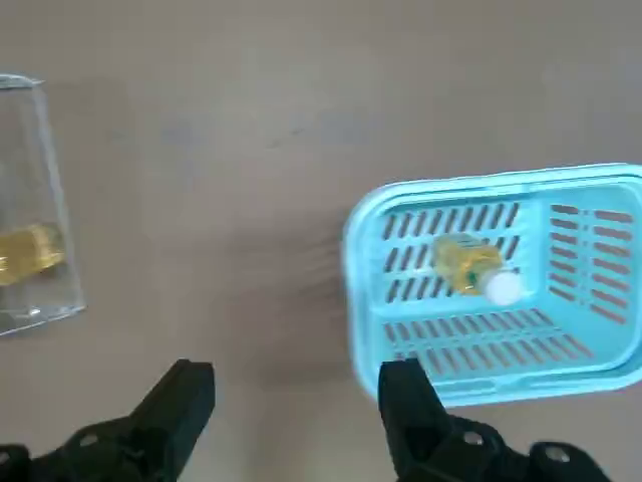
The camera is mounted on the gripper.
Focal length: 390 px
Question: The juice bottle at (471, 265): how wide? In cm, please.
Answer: 6.3 centimetres

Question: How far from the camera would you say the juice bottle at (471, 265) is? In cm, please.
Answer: 44.3 centimetres

